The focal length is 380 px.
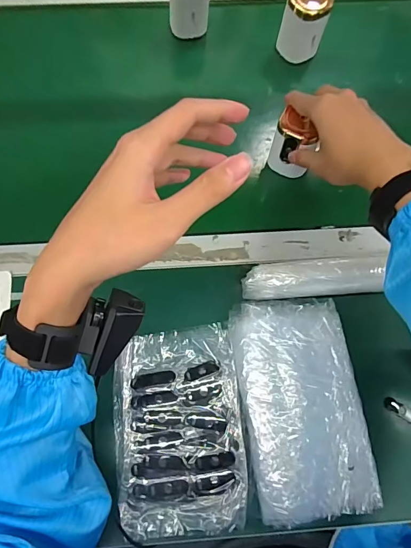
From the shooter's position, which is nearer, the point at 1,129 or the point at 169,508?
the point at 169,508

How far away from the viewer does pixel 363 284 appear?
1.440 ft

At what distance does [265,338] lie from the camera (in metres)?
0.408

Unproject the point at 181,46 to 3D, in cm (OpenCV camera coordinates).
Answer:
(-4.0, -35.7, 64.3)

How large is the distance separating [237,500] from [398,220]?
11.82 inches

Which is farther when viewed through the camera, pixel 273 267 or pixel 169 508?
pixel 273 267

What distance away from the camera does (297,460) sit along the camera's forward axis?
36.6 centimetres

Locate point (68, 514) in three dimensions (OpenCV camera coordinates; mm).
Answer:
(-110, 193, 280)

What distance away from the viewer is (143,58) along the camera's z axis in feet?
3.510

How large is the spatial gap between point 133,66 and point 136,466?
3.405ft

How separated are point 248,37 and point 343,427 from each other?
574 millimetres

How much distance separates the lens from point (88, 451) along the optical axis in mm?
338

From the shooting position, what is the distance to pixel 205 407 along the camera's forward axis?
1.276 ft

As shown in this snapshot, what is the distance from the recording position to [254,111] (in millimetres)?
680

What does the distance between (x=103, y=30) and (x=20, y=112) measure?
0.376 metres

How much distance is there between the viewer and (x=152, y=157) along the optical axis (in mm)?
243

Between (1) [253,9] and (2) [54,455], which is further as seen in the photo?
(1) [253,9]

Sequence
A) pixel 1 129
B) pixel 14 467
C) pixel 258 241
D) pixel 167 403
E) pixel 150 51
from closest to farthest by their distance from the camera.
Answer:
pixel 14 467, pixel 167 403, pixel 258 241, pixel 1 129, pixel 150 51

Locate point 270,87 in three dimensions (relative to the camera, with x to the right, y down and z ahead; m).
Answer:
(0.103, -0.297, 0.653)

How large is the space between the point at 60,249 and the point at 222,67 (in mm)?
550

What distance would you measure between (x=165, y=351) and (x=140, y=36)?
94.1cm

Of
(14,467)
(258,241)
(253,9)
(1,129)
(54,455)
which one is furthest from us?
(1,129)

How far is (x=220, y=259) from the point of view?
474mm
